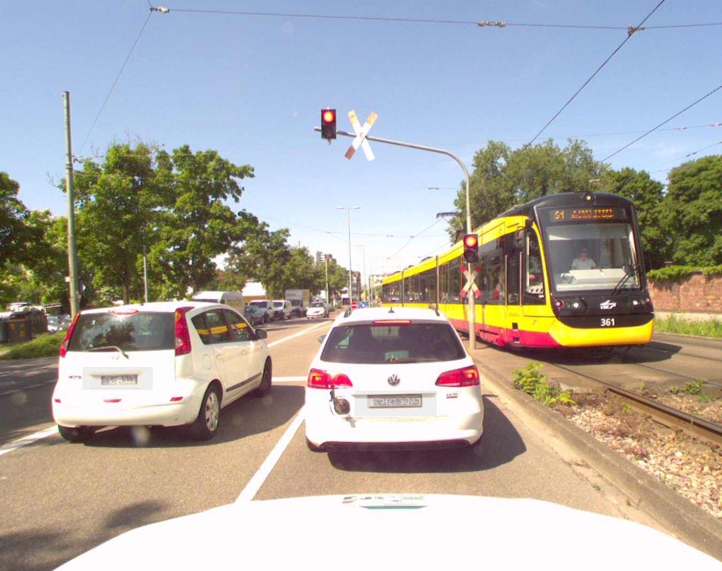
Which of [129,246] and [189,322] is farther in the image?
[129,246]

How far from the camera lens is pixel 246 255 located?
4721cm

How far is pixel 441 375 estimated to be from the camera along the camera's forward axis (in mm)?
4550

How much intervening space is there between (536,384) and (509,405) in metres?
0.61

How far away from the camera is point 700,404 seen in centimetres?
603

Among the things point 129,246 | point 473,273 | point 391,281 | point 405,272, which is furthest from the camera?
point 391,281

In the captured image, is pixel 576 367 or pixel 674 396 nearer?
pixel 674 396

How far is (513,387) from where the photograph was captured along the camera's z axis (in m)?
7.79

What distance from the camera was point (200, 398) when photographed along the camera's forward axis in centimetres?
561

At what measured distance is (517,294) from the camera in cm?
1140

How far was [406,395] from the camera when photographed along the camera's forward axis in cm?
452

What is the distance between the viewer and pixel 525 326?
1133 centimetres

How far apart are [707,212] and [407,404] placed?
85319 mm

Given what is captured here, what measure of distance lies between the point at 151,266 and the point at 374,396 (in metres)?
28.6

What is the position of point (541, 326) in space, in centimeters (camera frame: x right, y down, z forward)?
(364, 81, 1032)

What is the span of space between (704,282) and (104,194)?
27329 mm

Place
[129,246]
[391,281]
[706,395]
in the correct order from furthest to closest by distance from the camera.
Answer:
[391,281] > [129,246] > [706,395]

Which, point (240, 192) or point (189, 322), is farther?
point (240, 192)

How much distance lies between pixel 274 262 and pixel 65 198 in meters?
33.6

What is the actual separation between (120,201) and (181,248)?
13838 millimetres

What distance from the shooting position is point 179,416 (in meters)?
5.46

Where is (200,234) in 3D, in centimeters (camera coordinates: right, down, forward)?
(-952, -297, 3154)

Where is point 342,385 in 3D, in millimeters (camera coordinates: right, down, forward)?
(-162, 918, 4811)
